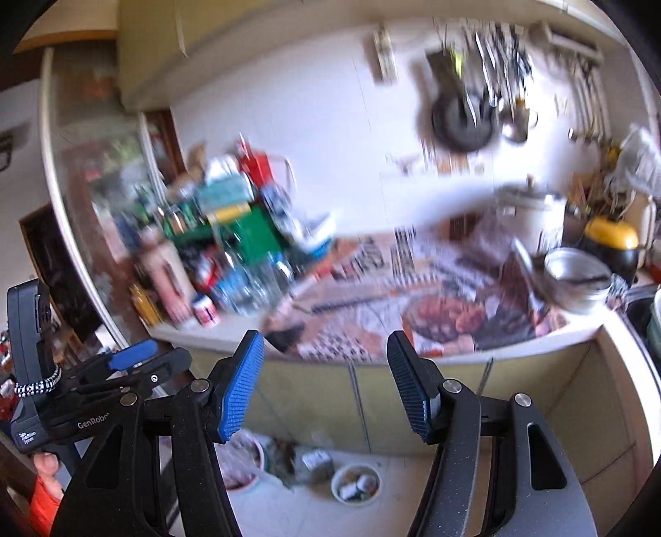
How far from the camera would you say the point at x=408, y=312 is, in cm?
54.5 centimetres
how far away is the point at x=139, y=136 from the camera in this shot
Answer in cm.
74.7 centimetres
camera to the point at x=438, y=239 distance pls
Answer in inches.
32.2 inches
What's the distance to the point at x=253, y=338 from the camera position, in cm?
10.5 centimetres
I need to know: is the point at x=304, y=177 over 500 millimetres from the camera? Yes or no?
Yes
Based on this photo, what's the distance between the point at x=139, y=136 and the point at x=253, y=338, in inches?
45.6 inches
